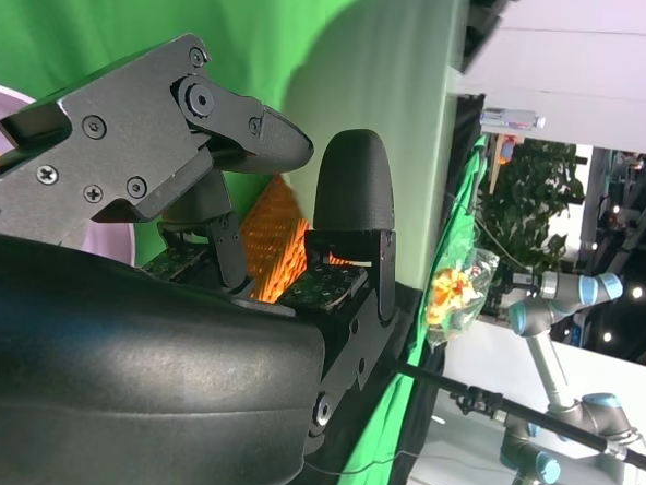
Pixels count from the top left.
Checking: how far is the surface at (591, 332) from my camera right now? 4.7 m.
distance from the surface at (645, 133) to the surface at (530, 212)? 1.7 m.
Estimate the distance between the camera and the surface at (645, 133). 2.2 m.
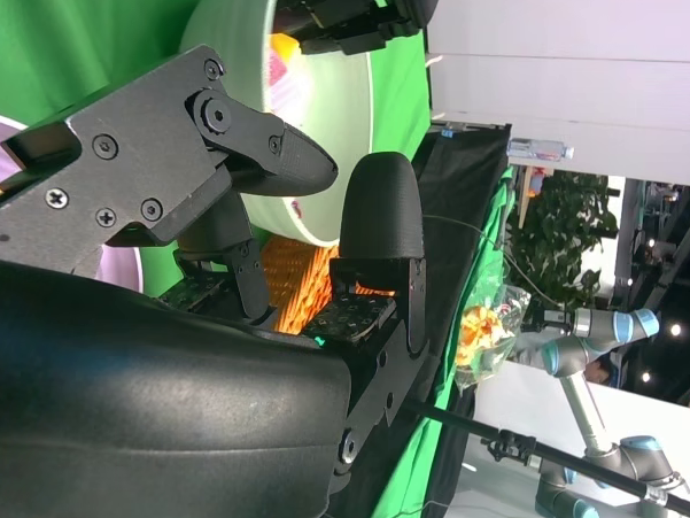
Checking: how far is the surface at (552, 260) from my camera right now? 3.8 m.
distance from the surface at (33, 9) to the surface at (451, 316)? 0.9 m.
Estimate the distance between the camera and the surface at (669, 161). 2.2 m.
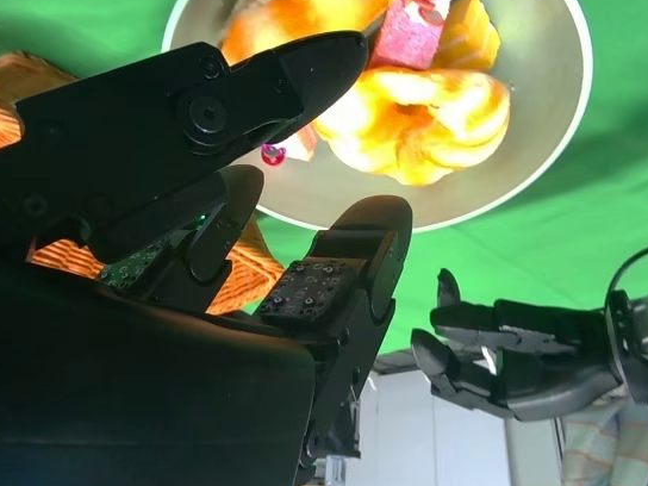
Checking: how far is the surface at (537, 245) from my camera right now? 0.5 m.
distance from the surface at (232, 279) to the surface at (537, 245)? 0.3 m.
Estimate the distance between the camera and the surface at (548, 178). 0.4 m.
